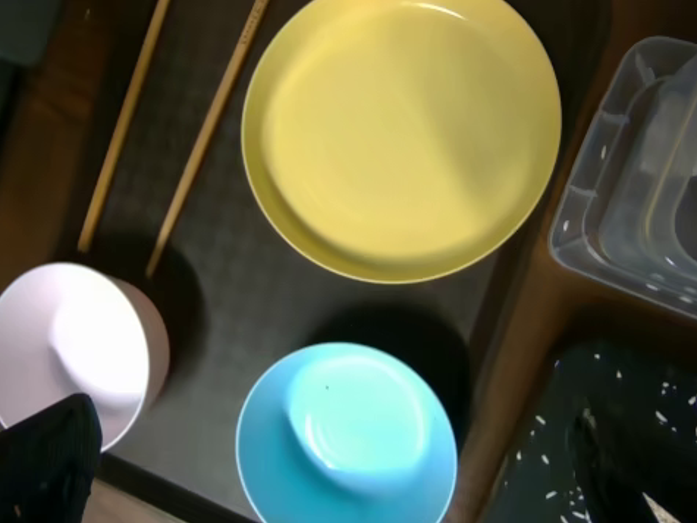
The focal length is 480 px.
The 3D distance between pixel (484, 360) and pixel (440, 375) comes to 3 cm.
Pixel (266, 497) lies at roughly 28 cm from the camera.
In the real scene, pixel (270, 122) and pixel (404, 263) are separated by 13 cm, point to point.
